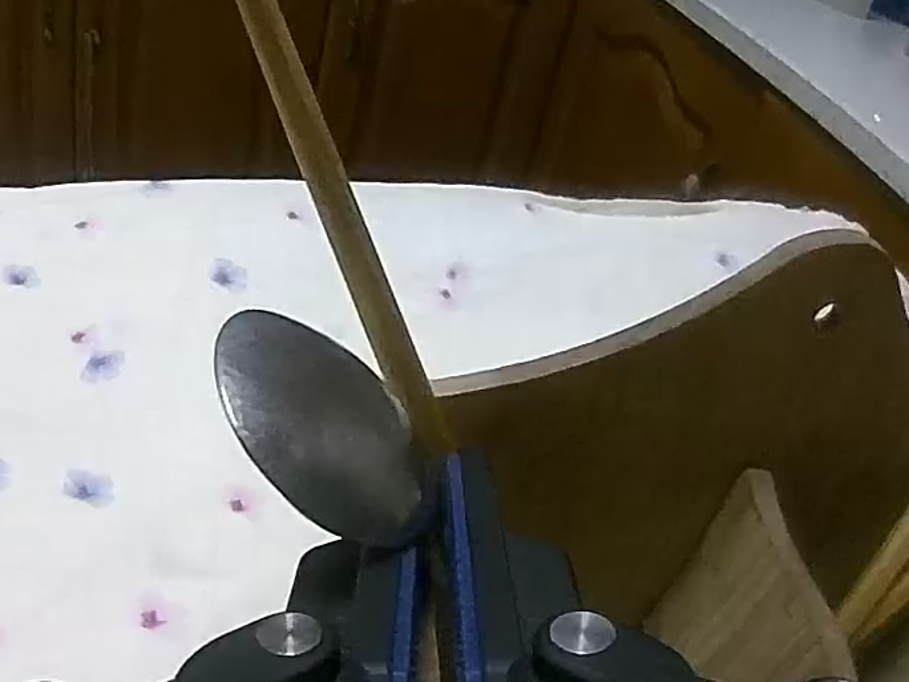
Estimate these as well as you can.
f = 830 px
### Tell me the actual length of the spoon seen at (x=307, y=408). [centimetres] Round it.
3

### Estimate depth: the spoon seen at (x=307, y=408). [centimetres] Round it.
9

